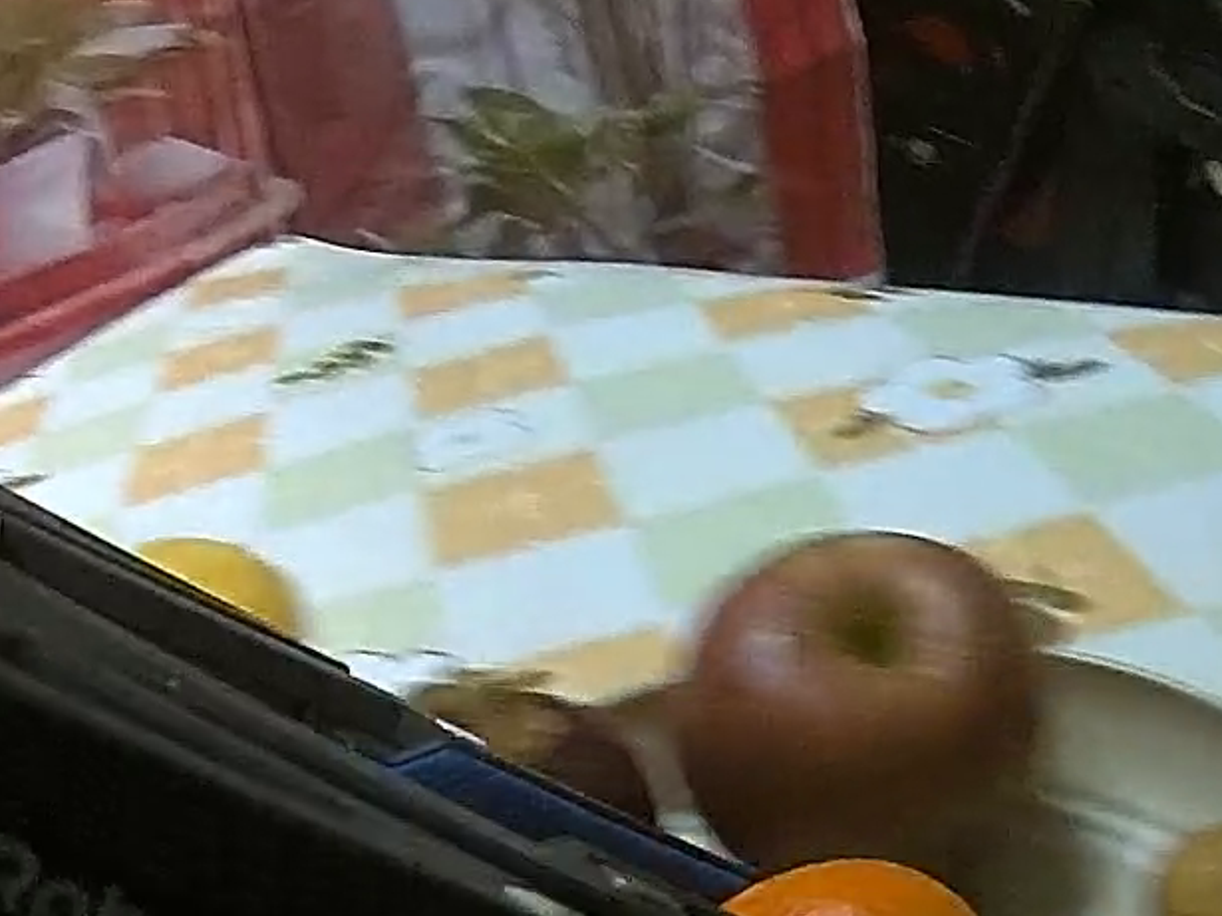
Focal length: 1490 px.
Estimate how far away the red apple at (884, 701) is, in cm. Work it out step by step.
True span ~ 5.9 cm
Edge pixels: (672, 701), (1038, 701)
Span in pixels = 1038 - 672 = 366 px
Depth = focal length * true span / span in pixels = 1490 * 5.9 / 366 = 24.0 cm
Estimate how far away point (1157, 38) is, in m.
1.067
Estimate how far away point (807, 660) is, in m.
0.232
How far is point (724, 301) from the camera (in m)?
0.530
